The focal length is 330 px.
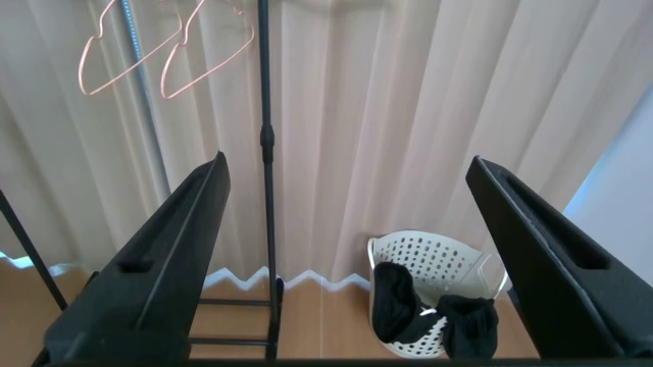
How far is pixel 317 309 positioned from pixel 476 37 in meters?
1.119

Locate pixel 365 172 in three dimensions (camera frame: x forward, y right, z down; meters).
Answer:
(1.109, 0.138, -0.035)

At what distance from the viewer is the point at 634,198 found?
94.1 cm

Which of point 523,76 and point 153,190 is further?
point 153,190

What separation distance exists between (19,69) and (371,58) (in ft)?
3.148

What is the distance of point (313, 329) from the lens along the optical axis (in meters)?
1.297

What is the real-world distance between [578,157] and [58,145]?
1658 mm

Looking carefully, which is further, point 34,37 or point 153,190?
point 153,190

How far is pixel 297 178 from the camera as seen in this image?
3.699ft

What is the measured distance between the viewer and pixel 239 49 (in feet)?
2.942

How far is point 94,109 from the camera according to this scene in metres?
0.970

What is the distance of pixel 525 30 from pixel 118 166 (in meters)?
1.269

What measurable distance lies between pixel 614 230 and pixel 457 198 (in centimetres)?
45.6

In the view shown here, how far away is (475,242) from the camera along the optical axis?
1.306 meters

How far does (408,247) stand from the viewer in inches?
53.05

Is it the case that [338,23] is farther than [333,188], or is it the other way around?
[333,188]

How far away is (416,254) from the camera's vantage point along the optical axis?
136.6cm

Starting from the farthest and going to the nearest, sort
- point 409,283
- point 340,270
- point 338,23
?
point 340,270
point 409,283
point 338,23

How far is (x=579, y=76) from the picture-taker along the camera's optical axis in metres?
0.899

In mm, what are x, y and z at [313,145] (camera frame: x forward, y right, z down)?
(1101, -34, -126)

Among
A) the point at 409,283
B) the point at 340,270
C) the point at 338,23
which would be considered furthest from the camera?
the point at 340,270

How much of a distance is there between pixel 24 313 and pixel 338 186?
1297 millimetres

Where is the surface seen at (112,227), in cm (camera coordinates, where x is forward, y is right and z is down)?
(120.9, -77.4, 16.4)
